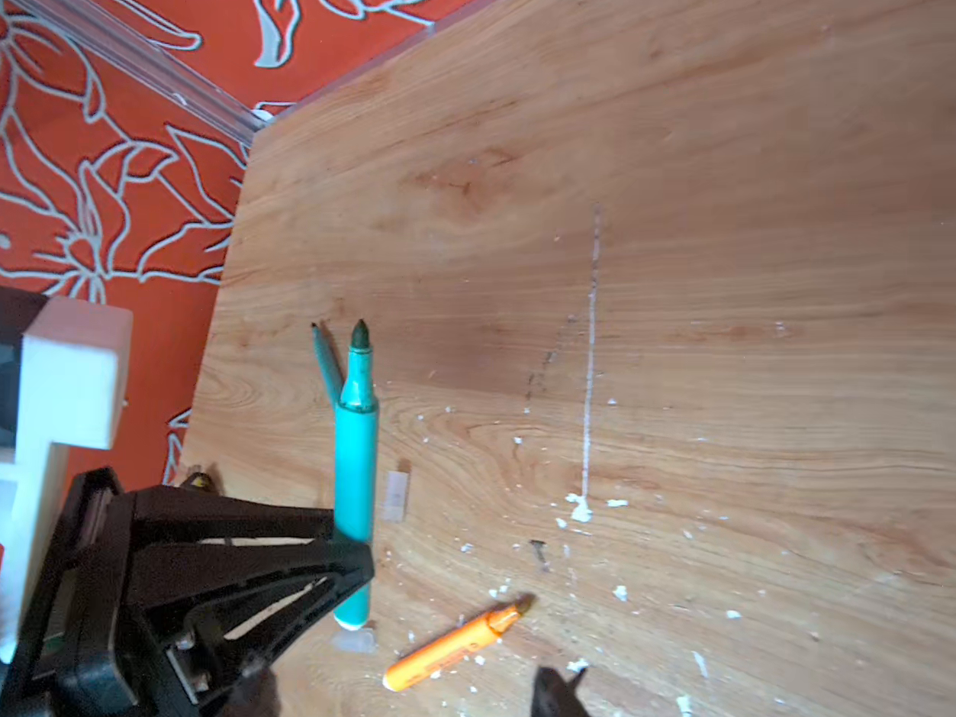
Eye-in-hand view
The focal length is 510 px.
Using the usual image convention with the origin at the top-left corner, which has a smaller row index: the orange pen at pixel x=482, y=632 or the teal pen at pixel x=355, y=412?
The teal pen
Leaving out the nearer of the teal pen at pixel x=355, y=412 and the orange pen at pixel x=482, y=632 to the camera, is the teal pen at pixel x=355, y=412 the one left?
No
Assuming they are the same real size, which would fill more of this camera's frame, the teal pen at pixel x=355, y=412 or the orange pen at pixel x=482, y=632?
The teal pen
